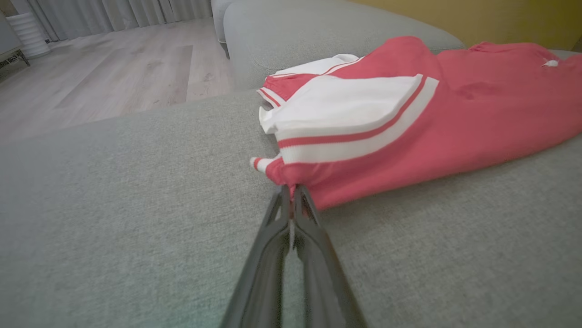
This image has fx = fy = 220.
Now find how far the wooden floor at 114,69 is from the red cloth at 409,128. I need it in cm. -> 205.3 cm
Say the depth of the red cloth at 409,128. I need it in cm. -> 13.9 cm
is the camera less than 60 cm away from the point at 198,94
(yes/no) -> no
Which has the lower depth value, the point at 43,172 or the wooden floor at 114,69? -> the point at 43,172
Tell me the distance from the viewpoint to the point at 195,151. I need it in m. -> 0.174 m
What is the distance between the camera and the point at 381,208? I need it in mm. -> 123 mm
